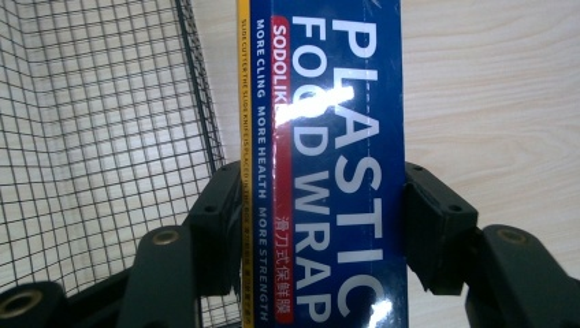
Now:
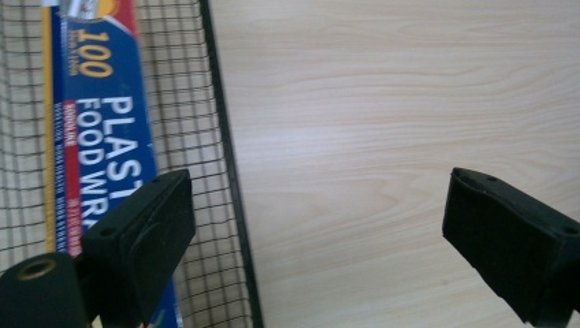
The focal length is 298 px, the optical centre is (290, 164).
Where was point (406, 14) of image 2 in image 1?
out of view
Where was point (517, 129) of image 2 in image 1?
[562, 89]
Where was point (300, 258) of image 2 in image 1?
hidden
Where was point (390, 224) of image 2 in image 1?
hidden
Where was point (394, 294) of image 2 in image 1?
hidden
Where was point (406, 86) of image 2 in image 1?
[417, 52]
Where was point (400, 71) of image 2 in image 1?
[409, 36]
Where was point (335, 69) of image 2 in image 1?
hidden
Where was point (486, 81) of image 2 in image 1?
[522, 34]
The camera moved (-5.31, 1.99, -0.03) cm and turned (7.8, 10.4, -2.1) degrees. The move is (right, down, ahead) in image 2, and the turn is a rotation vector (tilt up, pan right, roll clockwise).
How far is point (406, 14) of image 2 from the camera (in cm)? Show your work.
Same point in image 1: out of view, so can't triangulate
Estimated depth ≈ 33.1 cm
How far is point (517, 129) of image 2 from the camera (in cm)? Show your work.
Same point in image 1: (562, 89)
Lens distortion: small
With the camera's turn undone = (562, 89) rotated by (-7.8, -10.4, 2.1) degrees = (473, 145)
Shift in x = 473 − 517 = -44 px
Pixels from centre = 473 − 290 = 183 px
Depth = (focal length × move right − pixels from centre × move ahead) / shift = (298 × (-5.31) − 183 × (-0.03)) / (-44) = (-1582.38 − (-5.49)) / (-44) = -1576.89 / (-44) = 35.8 cm
